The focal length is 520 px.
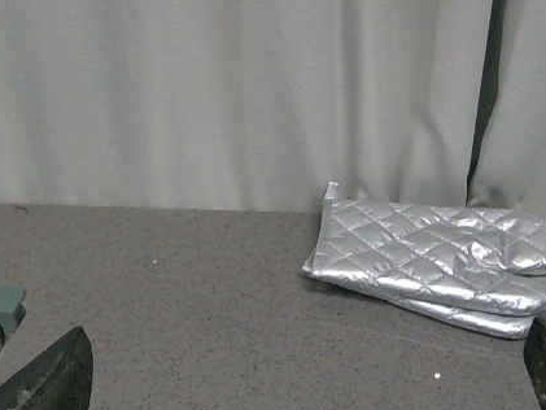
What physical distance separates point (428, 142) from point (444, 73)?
0.07 meters

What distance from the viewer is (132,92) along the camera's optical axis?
1.810ft

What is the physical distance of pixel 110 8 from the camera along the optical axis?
0.51 metres

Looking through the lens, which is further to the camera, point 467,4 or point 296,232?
point 296,232

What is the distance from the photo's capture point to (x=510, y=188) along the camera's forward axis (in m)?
0.60

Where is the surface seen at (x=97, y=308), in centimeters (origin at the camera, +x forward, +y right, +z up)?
(47.8, -16.6, -9.8)

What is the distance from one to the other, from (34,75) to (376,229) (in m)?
0.39

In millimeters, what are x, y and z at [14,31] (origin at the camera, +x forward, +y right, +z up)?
(521, -259, 173)

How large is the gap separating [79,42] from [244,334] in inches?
13.16

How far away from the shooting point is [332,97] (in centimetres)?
55.7

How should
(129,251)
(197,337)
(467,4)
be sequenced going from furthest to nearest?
(129,251)
(467,4)
(197,337)

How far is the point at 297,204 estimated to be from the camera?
615 mm

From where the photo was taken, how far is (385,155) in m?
0.59

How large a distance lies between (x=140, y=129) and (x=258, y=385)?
1.023 ft

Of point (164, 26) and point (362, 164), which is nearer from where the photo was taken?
point (164, 26)

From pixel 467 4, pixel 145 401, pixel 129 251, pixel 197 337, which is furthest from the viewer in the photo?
pixel 129 251

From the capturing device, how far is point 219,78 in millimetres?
545

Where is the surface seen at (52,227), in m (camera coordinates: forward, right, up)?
(0.596, -0.259, -0.027)

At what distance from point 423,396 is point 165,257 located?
29.5 centimetres

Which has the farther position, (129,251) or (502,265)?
(129,251)

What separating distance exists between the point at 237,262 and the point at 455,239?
222 millimetres

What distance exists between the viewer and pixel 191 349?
1.430 ft

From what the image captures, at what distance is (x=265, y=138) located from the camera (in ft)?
1.89
